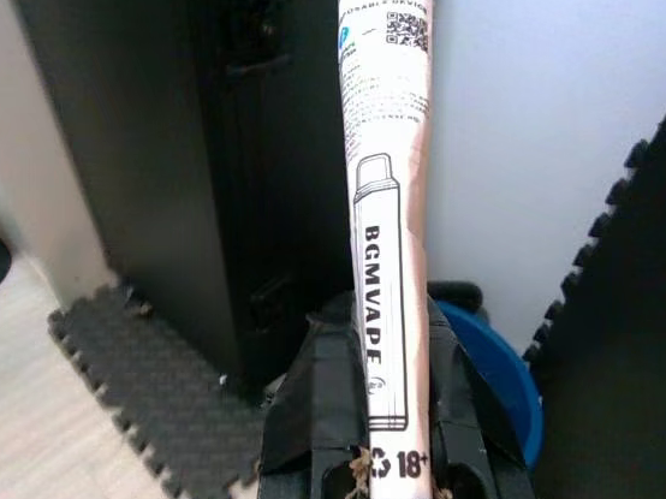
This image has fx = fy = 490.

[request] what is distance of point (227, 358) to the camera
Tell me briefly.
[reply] It's 82.0 cm away.
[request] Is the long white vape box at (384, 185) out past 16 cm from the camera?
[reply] no
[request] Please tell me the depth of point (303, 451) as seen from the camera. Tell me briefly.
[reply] Around 6.2 cm.
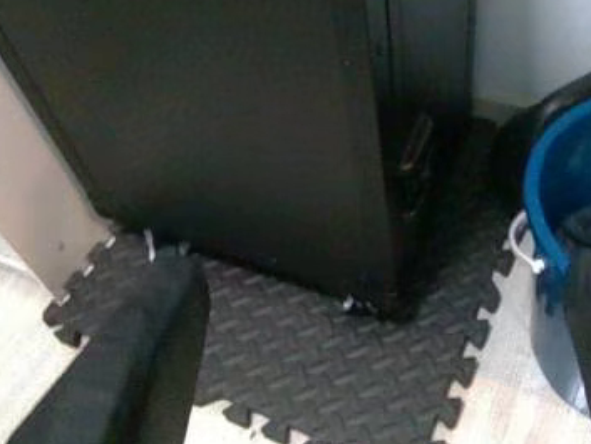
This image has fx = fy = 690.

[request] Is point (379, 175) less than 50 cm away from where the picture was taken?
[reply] no
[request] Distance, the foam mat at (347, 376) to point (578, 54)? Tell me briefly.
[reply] 52.7 cm or so.
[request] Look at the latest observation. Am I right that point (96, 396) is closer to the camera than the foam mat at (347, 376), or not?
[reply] yes
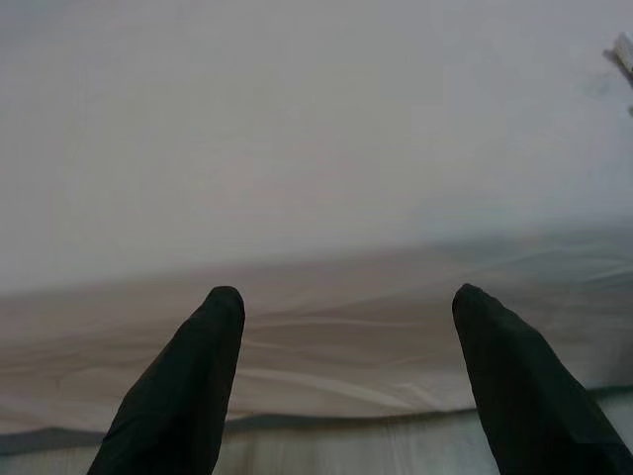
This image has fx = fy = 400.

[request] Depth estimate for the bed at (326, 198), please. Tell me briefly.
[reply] Somewhere near 23.4 cm.
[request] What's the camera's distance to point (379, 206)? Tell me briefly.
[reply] Around 23.1 cm.
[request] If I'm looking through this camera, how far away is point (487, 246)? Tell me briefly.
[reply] Somewhere near 22.5 cm.
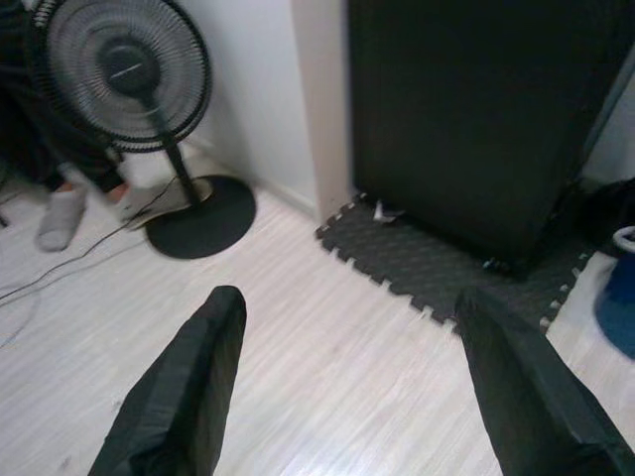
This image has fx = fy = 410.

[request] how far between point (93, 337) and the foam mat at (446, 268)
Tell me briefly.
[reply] Straight line: 83.9 cm.
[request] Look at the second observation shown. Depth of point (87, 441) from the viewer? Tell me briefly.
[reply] Somewhere near 7.1 cm.
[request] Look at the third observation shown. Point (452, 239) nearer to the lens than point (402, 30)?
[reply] yes
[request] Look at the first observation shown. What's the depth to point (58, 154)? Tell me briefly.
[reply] 89.3 cm.
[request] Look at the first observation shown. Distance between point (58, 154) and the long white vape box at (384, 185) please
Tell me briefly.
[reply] That's roughly 98.1 cm.
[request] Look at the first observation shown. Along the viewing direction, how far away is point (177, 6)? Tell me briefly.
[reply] Depth: 42.6 cm.
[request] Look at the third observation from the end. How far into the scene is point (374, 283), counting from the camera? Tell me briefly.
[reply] Around 84.3 cm.
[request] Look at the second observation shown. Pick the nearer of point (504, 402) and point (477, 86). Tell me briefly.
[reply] Point (504, 402) is closer to the camera.
